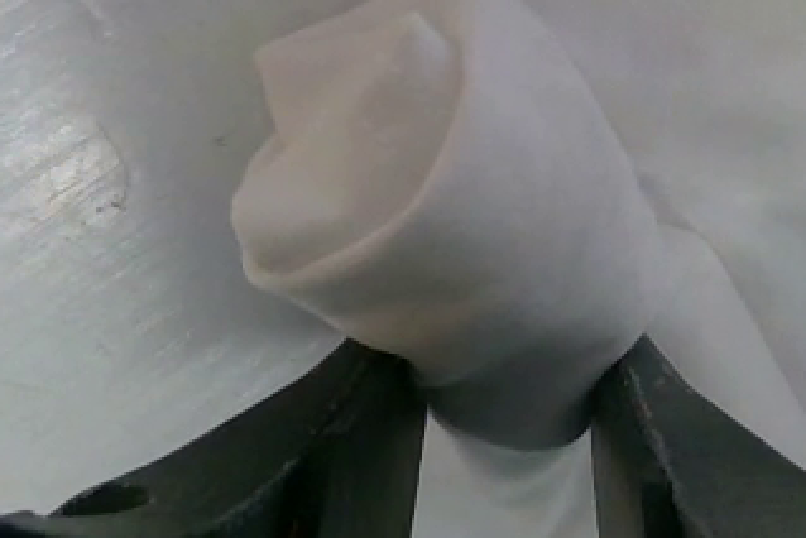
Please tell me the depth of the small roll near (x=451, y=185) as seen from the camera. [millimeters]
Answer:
It's 120 mm away.
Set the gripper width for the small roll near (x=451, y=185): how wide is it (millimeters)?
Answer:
roughly 50 mm
